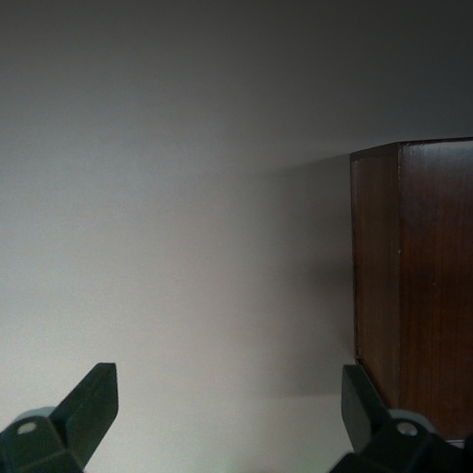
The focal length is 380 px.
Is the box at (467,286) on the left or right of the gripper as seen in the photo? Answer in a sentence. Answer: To reach the box at (467,286), the hand has to go right.
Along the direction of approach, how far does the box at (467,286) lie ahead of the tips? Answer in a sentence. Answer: Ignoring sideways offset, the box at (467,286) is ahead of the fingertips along the tool axis by 24.5 centimeters.
